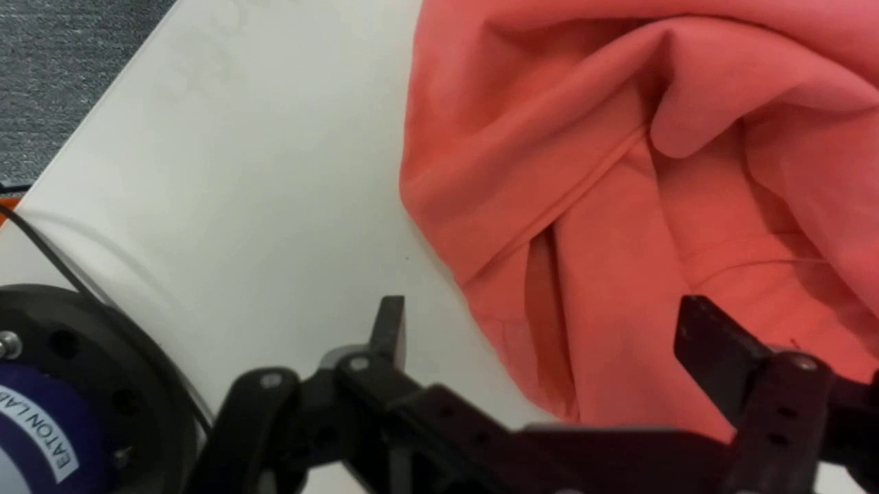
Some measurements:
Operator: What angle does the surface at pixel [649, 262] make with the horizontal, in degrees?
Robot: 9
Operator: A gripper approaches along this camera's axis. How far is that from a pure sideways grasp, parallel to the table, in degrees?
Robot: 78
